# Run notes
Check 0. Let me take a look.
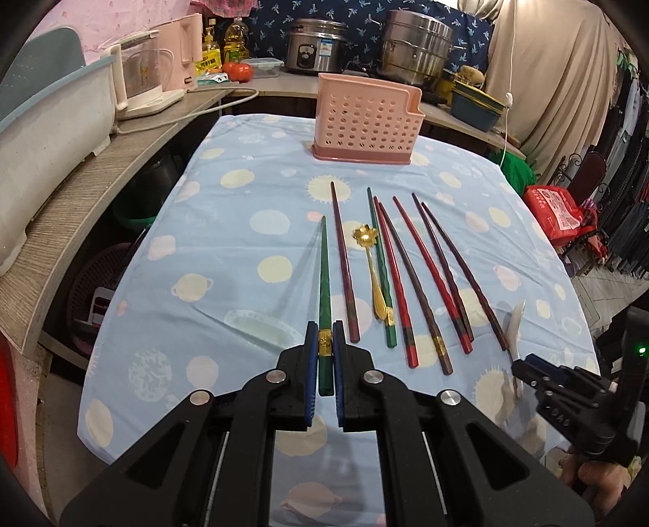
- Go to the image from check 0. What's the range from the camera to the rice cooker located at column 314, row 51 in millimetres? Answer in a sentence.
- The estimated depth of the rice cooker located at column 314, row 51 from the camera is 694 mm.
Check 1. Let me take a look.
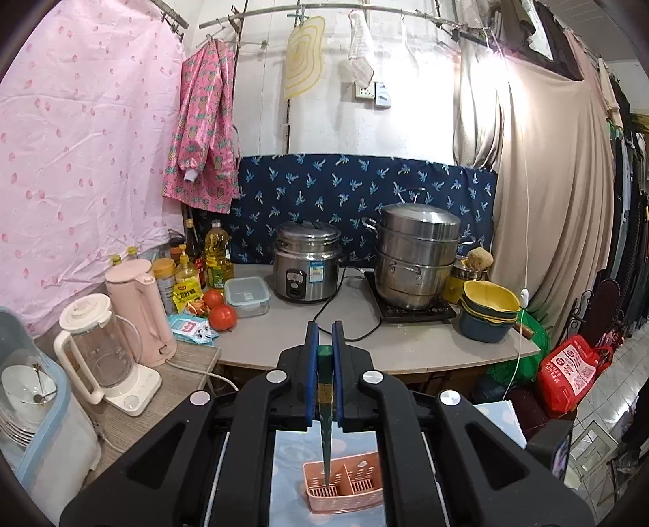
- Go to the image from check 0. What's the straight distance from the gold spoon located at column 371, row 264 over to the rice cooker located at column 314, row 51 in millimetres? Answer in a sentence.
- A string stretched from the gold spoon located at column 371, row 264 to the rice cooker located at column 314, row 51 would measure 914 mm.
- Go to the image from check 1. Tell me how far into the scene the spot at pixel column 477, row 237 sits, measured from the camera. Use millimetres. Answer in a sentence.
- The depth of the spot at pixel column 477, row 237 is 970 mm.
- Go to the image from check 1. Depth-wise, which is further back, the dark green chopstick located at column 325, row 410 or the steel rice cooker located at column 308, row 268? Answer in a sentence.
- Seen from the camera, of the dark green chopstick located at column 325, row 410 and the steel rice cooker located at column 308, row 268 the further one is the steel rice cooker.
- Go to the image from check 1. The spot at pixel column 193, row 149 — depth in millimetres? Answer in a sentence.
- The scene depth at the spot at pixel column 193, row 149 is 741 mm.
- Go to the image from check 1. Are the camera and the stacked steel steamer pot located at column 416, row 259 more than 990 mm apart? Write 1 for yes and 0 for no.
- 0
